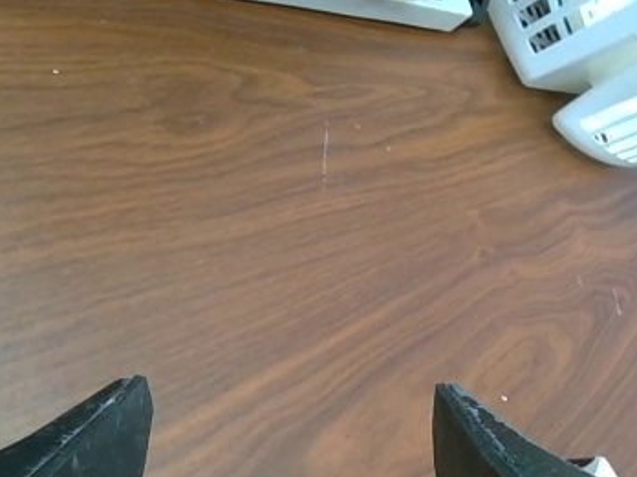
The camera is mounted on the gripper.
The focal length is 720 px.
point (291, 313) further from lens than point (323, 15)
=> no
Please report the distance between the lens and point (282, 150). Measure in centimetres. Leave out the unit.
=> 38.4
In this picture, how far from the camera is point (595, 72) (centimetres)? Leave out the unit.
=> 56.4
